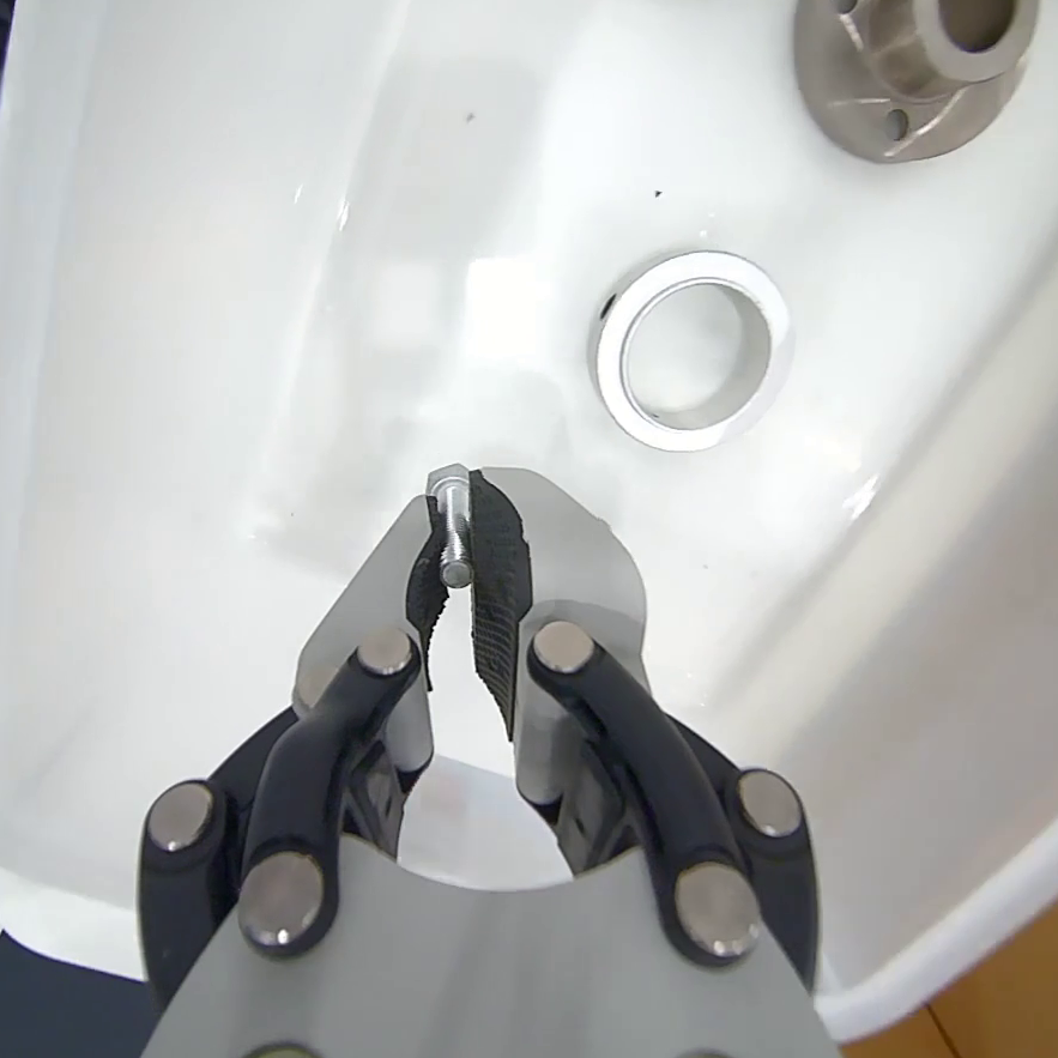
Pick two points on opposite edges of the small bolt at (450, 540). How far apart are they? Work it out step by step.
True size ≈ 2.8 cm
Endpoints: (448, 466), (452, 588)
Size in the image = √((452 − 448)² + (588 − 466)²) = 122 px
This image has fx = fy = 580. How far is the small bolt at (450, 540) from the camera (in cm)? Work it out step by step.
Distance from the camera = focal length × true size / size in the image = 580 × 2.8 / 122 = 13.3 cm
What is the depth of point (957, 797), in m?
0.124
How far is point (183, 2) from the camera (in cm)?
11.9
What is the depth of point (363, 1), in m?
0.121
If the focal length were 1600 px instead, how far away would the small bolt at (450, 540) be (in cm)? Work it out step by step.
Distance from the camera = focal length × true size / size in the image = 1600 × 2.8 / 122 = 36.7 cm
